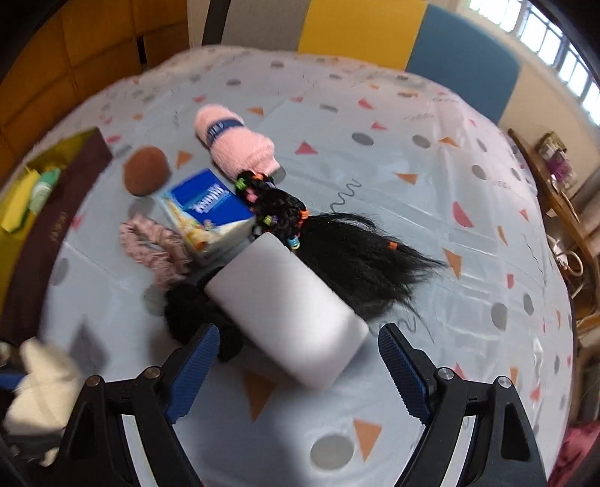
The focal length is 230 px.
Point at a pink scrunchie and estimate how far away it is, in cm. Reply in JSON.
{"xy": [149, 247], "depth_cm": 15.3}
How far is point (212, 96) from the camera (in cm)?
29.9
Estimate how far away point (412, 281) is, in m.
0.169
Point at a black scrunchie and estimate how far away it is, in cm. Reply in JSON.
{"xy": [187, 314], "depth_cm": 12.6}
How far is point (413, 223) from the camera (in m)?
0.209
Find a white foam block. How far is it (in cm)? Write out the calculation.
Position in the image: (284, 311)
Opposite edges: (257, 346), (321, 280)
Size in the image = √((321 − 257)² + (346 − 280)²) = 92 px
Actual size ≈ 5.7 cm
Distance = focal length × actual size / size in the image = 230 × 5.7 / 92 = 14.2 cm
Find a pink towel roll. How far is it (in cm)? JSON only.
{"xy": [236, 146], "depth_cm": 18.1}
